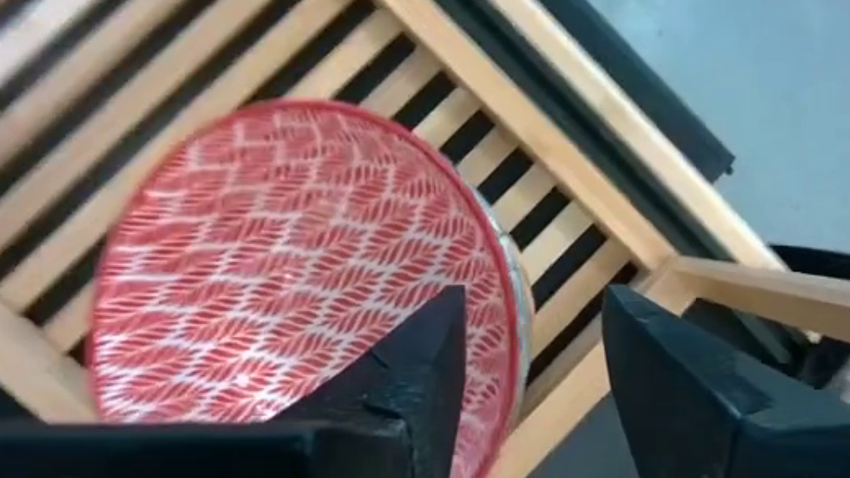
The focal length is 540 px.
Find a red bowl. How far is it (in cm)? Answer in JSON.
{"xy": [290, 225], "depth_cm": 15.3}
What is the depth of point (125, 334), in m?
0.148
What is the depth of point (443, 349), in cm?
7.8
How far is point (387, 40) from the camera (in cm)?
27.0
